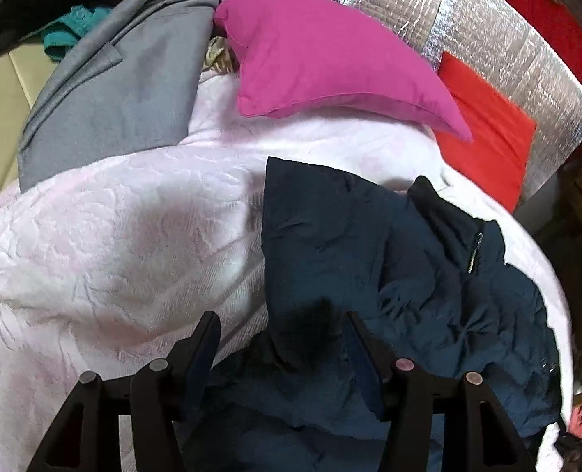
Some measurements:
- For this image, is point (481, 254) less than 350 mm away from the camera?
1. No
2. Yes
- 2
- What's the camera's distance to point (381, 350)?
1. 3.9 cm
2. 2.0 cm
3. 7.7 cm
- 3
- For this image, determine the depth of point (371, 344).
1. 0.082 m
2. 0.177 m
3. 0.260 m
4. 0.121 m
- 1
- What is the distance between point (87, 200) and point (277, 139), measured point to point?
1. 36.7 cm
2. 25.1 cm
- 2
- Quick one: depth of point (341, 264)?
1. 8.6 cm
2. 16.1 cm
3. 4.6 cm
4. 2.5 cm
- 2
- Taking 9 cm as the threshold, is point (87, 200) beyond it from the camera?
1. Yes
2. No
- 1
